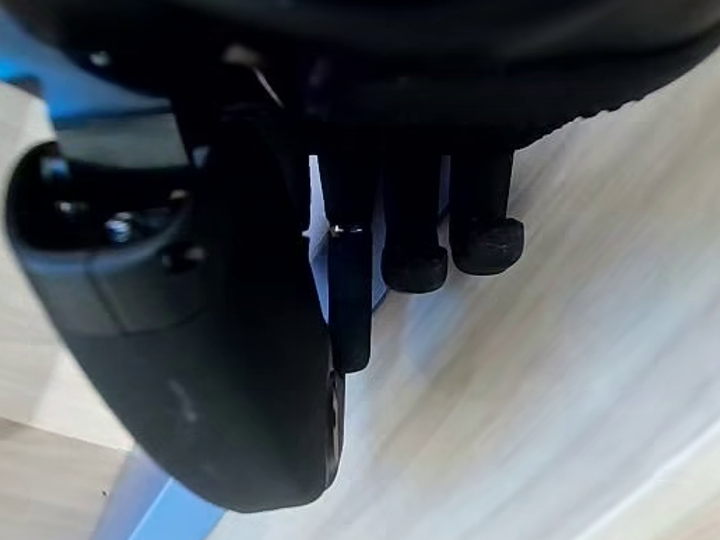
the spot at (x=88, y=111) z-depth = 5 cm.
measured depth of the spot at (x=617, y=77) = 5 cm.
depth at the spot at (x=306, y=437) = 7 cm.
real distance the spot at (x=306, y=437) to the spot at (x=684, y=81) = 9 cm.
the spot at (x=158, y=269) distance from viewpoint = 5 cm.
